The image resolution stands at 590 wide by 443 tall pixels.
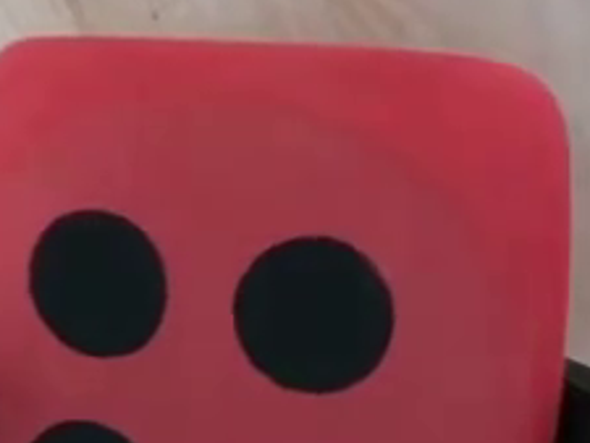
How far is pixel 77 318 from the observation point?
0.304 feet

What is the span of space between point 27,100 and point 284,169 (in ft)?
0.096

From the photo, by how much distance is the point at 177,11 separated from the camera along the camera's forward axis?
12.6 cm

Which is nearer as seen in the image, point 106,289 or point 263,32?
point 106,289

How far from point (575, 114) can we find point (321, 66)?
0.177 feet

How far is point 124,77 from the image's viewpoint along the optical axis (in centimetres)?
9.0

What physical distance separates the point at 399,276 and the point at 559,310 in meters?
0.017

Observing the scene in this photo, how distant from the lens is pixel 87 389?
3.69 inches

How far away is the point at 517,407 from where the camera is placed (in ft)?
0.297

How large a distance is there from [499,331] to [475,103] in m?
0.023

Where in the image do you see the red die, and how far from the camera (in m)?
(234, 360), 0.091 m

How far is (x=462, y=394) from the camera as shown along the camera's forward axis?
0.297ft

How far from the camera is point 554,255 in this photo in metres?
0.090

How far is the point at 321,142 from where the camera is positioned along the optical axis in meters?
0.088

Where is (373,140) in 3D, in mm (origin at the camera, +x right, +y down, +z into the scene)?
(7, -8, 88)

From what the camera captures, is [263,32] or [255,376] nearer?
[255,376]

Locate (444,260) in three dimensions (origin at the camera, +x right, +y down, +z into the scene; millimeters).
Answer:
(14, 4, 88)
